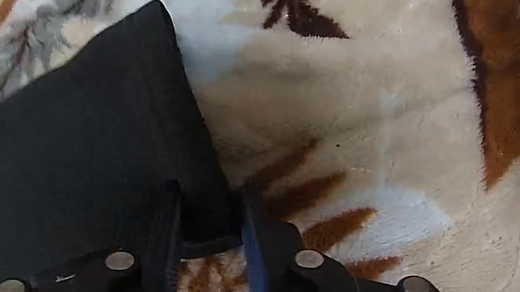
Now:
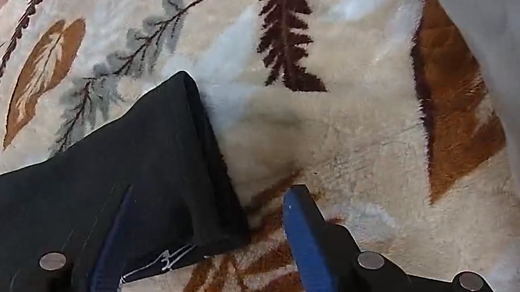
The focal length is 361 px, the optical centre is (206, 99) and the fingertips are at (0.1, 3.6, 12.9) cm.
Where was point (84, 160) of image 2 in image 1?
[20, 121]
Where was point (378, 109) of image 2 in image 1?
[417, 65]
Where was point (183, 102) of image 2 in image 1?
[158, 38]
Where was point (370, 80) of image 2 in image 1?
[405, 29]
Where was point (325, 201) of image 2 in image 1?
[352, 184]
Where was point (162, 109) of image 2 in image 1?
[127, 48]
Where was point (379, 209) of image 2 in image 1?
[423, 197]
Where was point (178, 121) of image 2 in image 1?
[143, 67]
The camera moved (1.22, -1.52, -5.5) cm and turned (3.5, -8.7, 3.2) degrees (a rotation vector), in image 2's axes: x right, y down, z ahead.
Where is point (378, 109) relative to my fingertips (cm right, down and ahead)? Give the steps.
Match in image 1: (417, 65)
Lens distortion: too large to triangulate
Estimated depth ≈ 15.9 cm
Right of the camera ≈ 8.2 cm
Down from the camera ≈ 0.4 cm
From the fingertips = (right, down, depth) − fingertips = (8.2, 0.4, 15.9) − (0.1, 3.6, 12.9) = (8.1, -3.2, 3.0) cm
Would the fingertips close on that exact spot? no
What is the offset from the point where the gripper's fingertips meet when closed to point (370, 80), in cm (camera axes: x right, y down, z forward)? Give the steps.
Match in image 1: (405, 29)
Lens distortion: too large to triangulate
Estimated depth ≈ 16.7 cm
Right of the camera ≈ 8.2 cm
Down from the camera ≈ -1.0 cm
From the fingertips = (right, down, depth) − fingertips = (8.2, -1.0, 16.7) − (0.1, 3.6, 12.9) = (8.1, -4.6, 3.8) cm
Would the fingertips close on that exact spot? no
